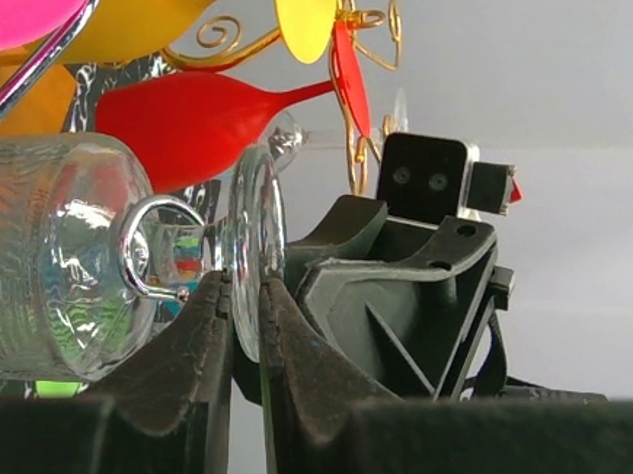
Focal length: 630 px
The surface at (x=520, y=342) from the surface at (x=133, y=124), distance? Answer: 619 mm
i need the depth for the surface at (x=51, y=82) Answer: 574 mm
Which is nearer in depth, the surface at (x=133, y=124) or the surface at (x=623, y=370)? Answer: The surface at (x=133, y=124)
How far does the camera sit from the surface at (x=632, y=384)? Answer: 784 mm
